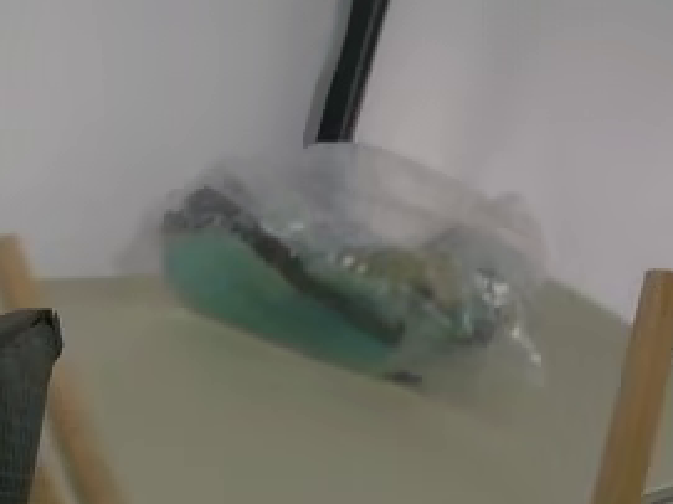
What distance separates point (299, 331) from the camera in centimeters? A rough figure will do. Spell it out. Sixty centimetres.
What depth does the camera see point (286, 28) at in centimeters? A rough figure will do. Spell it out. Ninety-two centimetres.
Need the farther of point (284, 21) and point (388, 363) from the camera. Point (284, 21).
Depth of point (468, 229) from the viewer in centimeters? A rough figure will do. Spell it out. Seventy centimetres.
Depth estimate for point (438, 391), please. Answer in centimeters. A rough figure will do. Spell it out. Sixty-two centimetres.
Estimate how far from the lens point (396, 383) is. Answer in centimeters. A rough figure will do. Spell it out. Sixty-two centimetres.
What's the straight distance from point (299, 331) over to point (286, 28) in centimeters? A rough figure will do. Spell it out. Forty-one centimetres.
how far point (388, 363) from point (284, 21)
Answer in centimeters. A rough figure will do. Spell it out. Forty-three centimetres.
